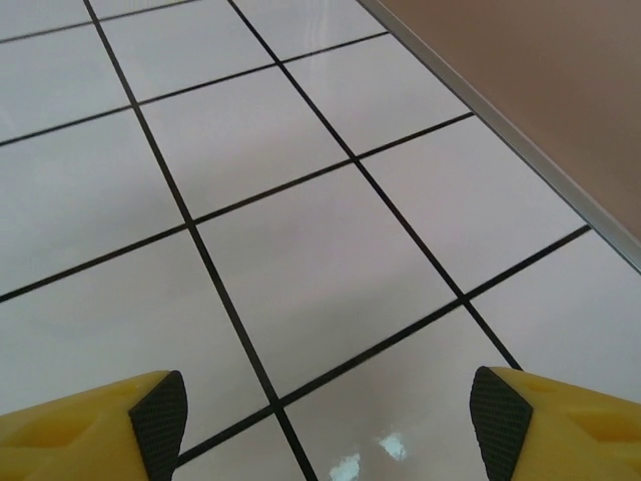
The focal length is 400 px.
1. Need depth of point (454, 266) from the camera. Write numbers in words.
Twenty centimetres
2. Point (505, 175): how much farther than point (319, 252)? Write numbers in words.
Three centimetres
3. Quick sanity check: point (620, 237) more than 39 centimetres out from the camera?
No
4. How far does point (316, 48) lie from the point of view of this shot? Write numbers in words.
Twenty-nine centimetres
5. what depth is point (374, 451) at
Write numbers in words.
Sixteen centimetres
